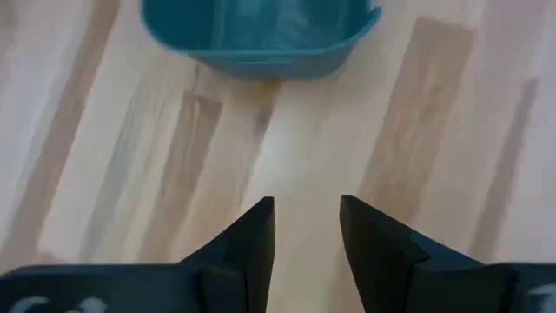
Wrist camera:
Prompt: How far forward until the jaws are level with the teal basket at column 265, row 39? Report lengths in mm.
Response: Close to 159 mm.

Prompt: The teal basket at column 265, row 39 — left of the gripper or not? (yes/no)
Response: yes

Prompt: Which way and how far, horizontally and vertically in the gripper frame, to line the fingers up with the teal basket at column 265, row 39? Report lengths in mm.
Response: Move the gripper 23 mm to the left and 69 mm up.

